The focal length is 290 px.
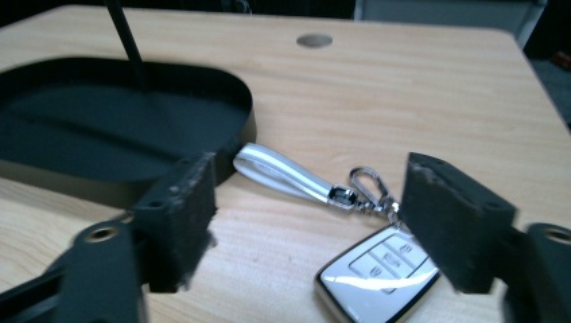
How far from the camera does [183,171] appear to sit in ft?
0.282

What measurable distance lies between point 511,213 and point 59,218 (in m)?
0.246

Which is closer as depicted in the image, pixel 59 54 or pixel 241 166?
pixel 241 166

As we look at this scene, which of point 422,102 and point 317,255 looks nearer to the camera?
point 317,255

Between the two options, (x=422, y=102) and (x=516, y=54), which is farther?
(x=516, y=54)

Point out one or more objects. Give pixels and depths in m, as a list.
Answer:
- black oval metal tray [101,121]: 0.276 m
- white car key fob [377,272]: 0.142 m

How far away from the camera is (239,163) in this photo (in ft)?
0.691

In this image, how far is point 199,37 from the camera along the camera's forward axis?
0.425 meters

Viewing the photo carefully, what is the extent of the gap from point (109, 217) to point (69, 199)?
0.133 feet

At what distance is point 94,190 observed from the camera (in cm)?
19.1

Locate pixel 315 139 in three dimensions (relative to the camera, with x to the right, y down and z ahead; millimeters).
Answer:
(26, -18, 245)

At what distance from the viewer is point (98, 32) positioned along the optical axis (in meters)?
0.452

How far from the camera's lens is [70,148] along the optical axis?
0.822 ft

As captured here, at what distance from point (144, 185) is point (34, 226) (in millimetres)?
86

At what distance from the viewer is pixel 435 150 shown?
0.747 ft

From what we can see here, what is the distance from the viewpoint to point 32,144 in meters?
0.257

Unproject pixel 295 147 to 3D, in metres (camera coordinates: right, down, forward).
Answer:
(0.009, -0.011, 0.238)

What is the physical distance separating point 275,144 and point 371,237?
11.4 cm
